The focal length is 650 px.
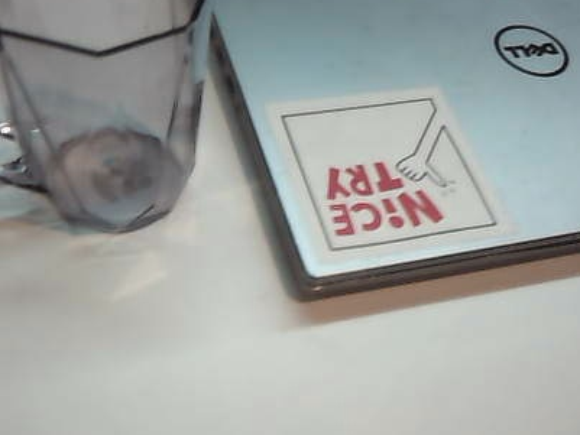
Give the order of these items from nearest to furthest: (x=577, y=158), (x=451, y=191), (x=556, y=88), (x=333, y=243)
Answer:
(x=333, y=243), (x=451, y=191), (x=577, y=158), (x=556, y=88)

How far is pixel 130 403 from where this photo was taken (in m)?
0.236

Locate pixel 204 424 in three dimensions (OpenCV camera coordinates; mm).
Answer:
(-31, 76, 236)

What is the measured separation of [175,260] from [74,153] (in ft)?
0.210

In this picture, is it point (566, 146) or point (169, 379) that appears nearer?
point (169, 379)

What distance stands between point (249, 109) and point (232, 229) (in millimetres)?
58

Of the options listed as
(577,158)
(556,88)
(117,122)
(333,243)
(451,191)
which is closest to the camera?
(117,122)

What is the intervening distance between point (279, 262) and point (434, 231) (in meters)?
0.067

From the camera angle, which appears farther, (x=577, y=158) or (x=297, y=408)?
(x=577, y=158)

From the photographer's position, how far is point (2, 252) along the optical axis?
26.7 cm

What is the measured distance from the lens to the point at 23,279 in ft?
0.855

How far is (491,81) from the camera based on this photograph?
0.344m

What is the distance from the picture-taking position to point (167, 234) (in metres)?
0.284

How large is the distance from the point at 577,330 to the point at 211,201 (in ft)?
0.555

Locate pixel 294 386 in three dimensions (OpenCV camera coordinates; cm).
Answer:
(0.2, 6.6, 25.0)

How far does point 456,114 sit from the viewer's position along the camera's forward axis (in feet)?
1.070

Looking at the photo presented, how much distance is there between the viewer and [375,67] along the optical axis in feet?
1.110

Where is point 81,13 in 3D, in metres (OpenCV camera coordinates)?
(-0.081, -0.079, 0.260)

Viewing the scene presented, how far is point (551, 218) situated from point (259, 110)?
5.48 inches

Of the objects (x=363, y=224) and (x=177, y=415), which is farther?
(x=363, y=224)

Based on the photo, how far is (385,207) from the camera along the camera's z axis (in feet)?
0.935

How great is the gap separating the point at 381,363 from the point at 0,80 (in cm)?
17.3

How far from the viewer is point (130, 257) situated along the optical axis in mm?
274
